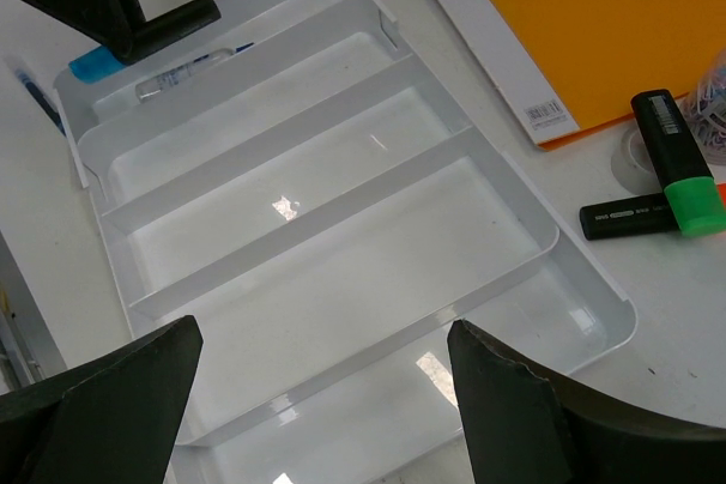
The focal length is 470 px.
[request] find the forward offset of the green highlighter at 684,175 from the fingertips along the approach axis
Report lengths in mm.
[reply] 145 millimeters.
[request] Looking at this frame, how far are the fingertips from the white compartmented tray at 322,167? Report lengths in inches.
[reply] 9.3 inches.
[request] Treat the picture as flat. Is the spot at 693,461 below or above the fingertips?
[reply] Below.
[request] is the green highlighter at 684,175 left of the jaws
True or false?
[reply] False.
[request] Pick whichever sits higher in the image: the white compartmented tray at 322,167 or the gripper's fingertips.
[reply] The white compartmented tray at 322,167.
